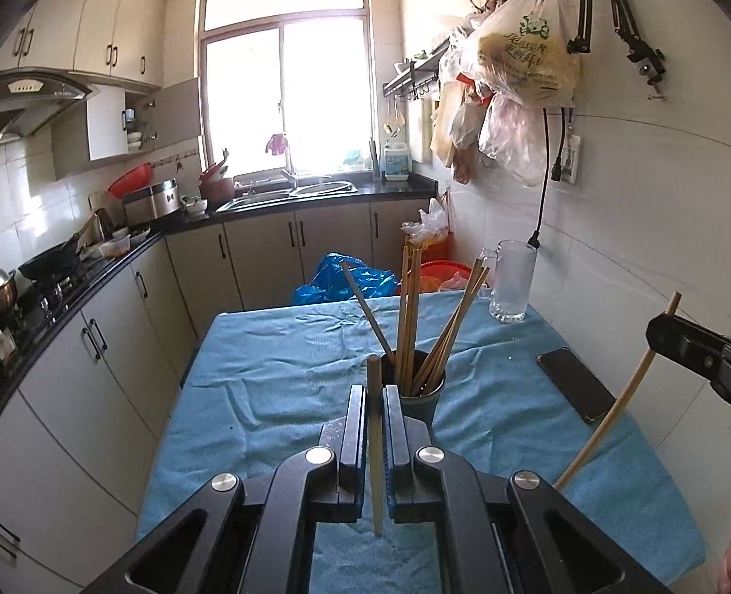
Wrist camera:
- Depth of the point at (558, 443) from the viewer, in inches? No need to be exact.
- around 13 in
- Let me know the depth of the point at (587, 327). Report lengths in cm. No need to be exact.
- around 58 cm
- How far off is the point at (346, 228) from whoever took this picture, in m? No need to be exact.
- around 1.50 m
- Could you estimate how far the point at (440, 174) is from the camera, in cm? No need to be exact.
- around 138 cm
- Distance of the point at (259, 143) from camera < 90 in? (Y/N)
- Y
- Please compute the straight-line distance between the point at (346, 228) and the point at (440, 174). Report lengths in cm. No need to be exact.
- around 54 cm
